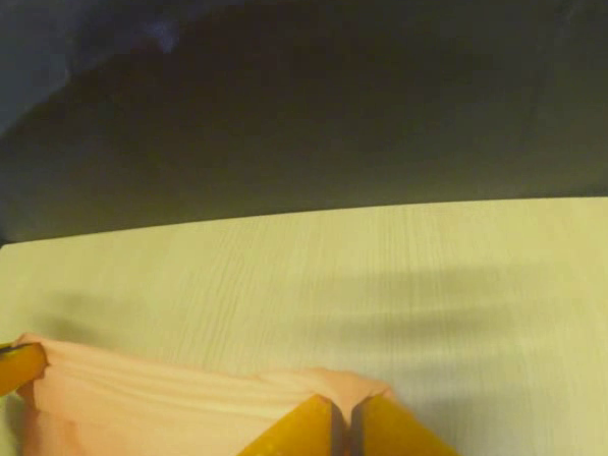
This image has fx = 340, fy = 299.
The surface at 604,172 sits 24.0cm from the camera.
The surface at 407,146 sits 26.4cm from the camera.
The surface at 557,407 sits 13.5cm from the camera.
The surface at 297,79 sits 21.8cm from the camera.
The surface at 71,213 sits 36.9cm from the camera.
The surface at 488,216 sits 29.2cm from the camera.
